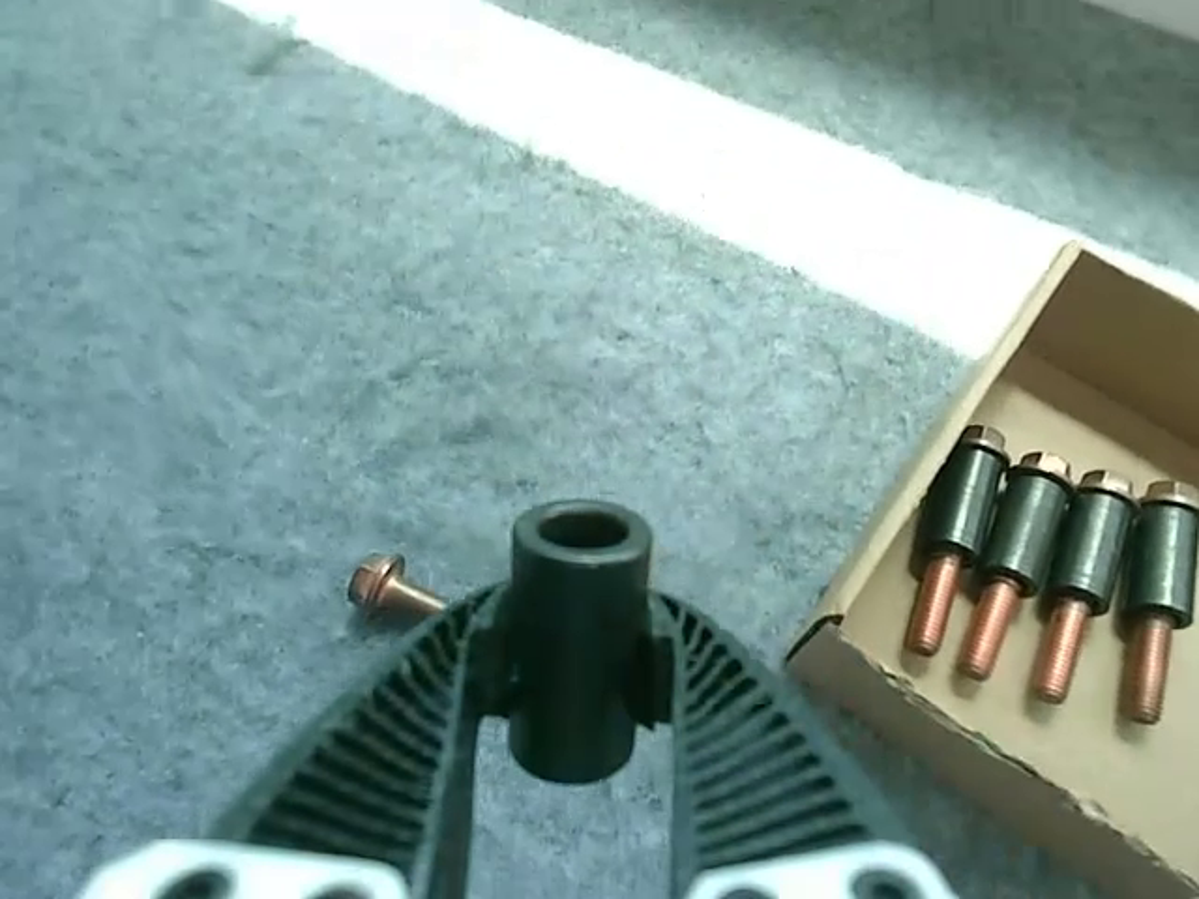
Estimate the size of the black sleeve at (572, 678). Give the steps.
Real size ≈ 3.7 cm
Edges: (568, 783), (580, 501)
Apparent size = √((580 - 568)² + (783 - 501)²) = 282 px
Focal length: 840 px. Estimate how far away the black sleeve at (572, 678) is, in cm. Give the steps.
Depth = focal length × real size / apparent size = 840 × 3.7 / 282 = 11.0 cm
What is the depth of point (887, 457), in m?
0.282
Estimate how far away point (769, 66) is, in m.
0.366
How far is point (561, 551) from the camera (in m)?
0.101
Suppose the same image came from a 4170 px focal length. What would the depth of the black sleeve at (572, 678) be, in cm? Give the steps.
Depth = focal length × real size / apparent size = 4170 × 3.7 / 282 = 54.7 cm
